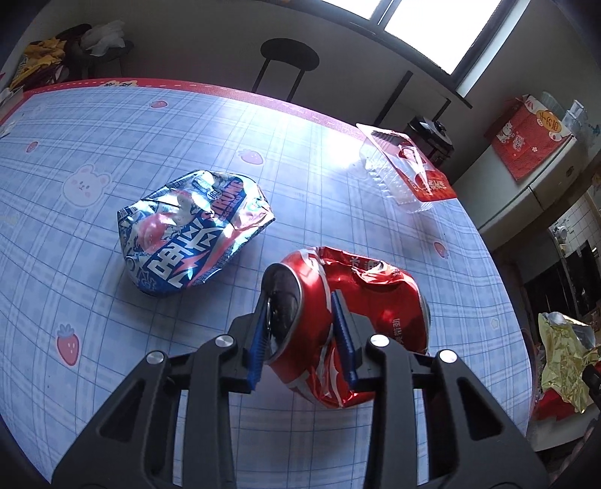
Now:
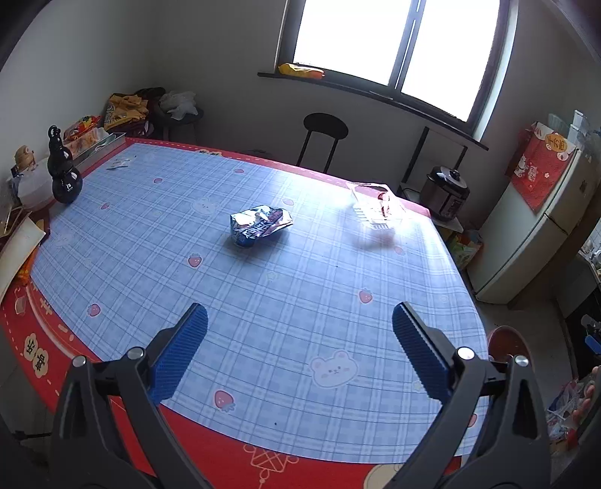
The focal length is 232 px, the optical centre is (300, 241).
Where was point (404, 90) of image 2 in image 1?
[387, 29]
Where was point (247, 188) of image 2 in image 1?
[169, 133]
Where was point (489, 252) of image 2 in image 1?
hidden
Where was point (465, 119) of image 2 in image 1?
[449, 71]
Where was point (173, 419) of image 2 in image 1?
out of view
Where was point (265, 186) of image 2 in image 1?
[204, 128]
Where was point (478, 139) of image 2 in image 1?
[463, 95]
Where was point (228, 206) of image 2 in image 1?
[126, 178]
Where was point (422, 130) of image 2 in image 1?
[403, 74]
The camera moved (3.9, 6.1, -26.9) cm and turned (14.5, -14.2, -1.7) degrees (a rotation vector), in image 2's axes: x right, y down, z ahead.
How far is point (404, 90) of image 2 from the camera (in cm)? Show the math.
Same point in image 1: (387, 29)
Lens distortion: too large to triangulate
Estimated depth ≈ 116.2 cm
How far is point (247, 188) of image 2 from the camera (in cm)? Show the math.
Same point in image 1: (169, 133)
Lens distortion: too large to triangulate
Estimated depth ≈ 54.6 cm
